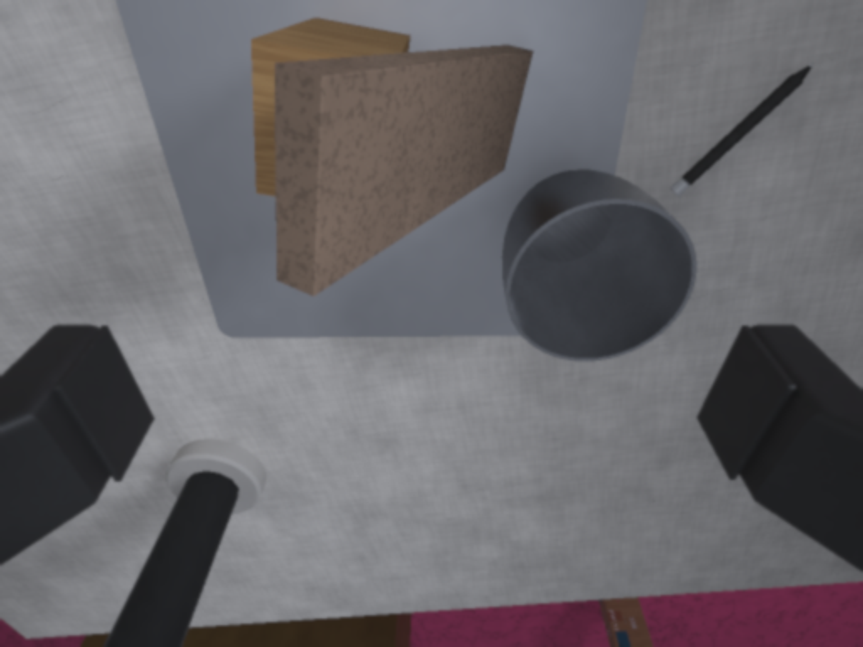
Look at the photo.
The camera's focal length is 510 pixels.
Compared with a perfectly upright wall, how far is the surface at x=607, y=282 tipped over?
About 14 deg.
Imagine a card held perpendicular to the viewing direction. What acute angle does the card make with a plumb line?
About 56 deg.
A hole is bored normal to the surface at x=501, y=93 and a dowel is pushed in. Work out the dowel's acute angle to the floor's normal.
About 65 deg.
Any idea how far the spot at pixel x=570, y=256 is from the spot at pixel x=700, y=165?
About 3.8 inches.
